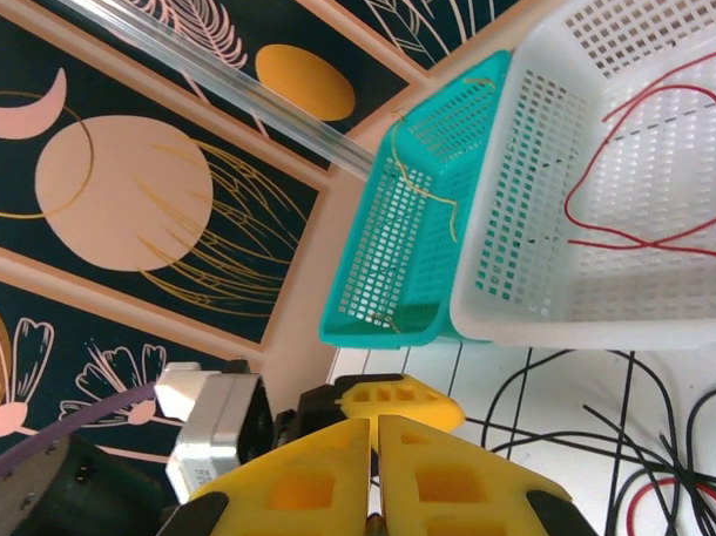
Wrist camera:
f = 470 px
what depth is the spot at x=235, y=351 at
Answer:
78.4 centimeters
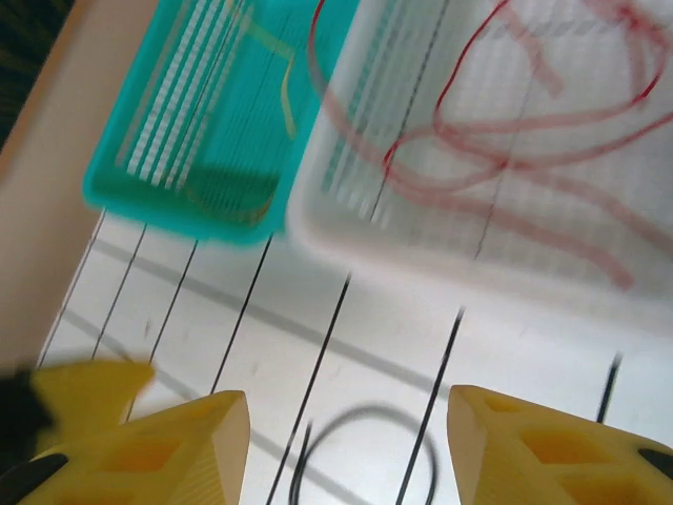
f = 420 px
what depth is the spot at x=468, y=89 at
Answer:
34.9 centimeters
